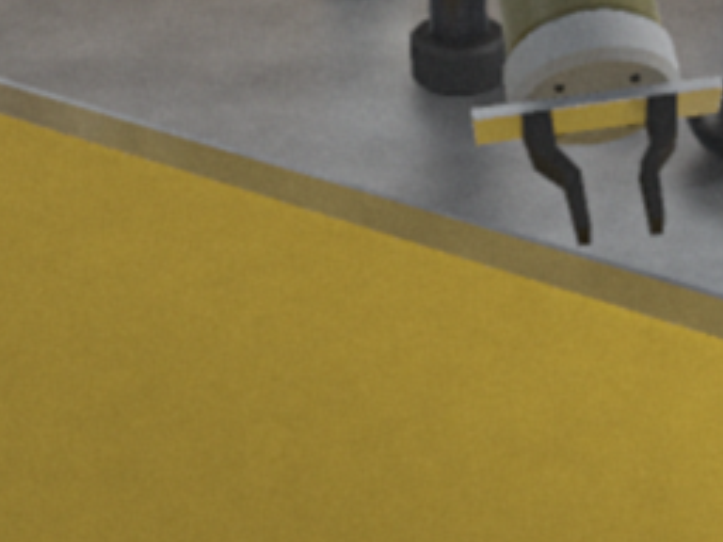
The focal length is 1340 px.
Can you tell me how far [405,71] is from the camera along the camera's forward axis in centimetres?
93.9

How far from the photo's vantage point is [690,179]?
0.795 metres

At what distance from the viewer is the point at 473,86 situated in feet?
2.937

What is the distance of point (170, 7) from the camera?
3.457 ft
